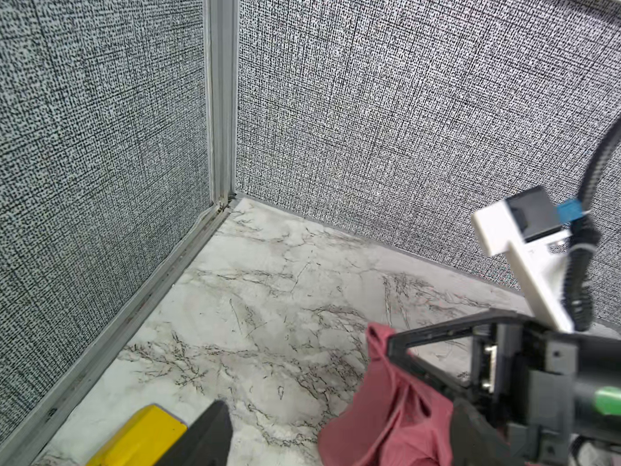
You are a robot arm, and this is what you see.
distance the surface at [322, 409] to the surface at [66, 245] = 14.1 in
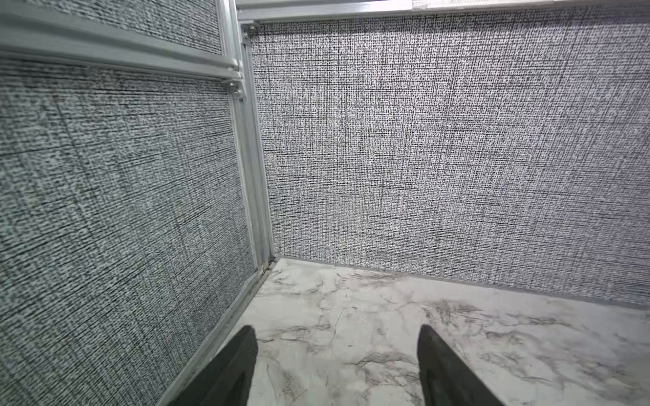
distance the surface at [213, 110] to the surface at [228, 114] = 1.7 in
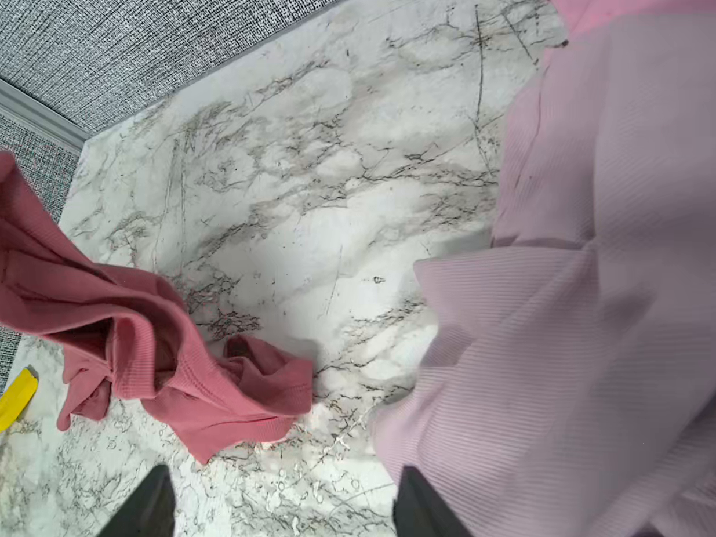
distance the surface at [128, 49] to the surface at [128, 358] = 20.1 in
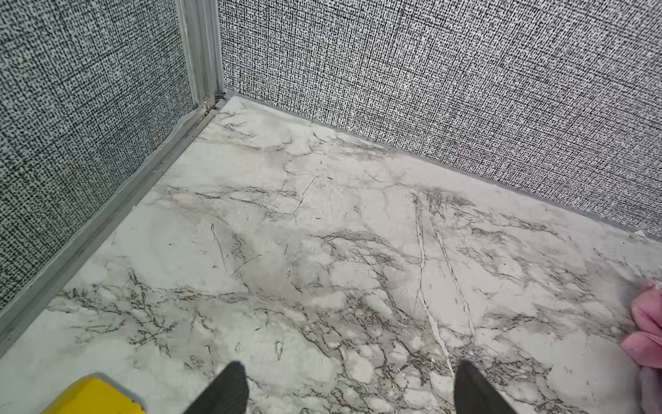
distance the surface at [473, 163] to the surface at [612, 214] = 11.0 in
